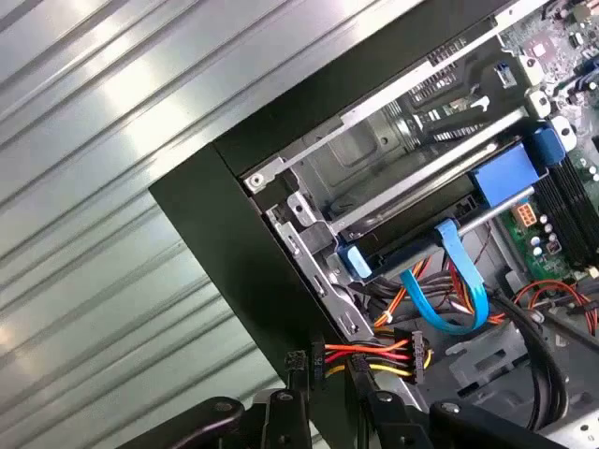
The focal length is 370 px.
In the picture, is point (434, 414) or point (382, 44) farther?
point (382, 44)

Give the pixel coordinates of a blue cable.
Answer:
(477, 300)

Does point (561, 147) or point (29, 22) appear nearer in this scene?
point (561, 147)

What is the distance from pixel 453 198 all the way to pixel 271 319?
105mm

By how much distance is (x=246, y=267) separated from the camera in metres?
0.166

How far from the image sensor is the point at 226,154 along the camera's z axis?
157 millimetres

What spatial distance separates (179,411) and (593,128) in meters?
0.459

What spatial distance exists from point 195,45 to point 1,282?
0.284 meters

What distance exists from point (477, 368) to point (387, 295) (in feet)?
0.342

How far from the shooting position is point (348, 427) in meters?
0.179

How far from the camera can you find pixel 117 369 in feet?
1.181

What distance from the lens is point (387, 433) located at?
0.295 ft

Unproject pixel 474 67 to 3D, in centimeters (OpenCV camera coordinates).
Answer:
(9.3, -8.6, 19.5)

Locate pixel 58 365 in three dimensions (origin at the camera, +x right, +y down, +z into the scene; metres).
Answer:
(-0.236, 0.134, 0.359)

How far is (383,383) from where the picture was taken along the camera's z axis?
0.182m

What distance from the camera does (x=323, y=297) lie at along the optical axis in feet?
0.569

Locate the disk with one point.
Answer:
[413,253]

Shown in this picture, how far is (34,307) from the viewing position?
0.349m

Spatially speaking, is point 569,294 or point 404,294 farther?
point 569,294
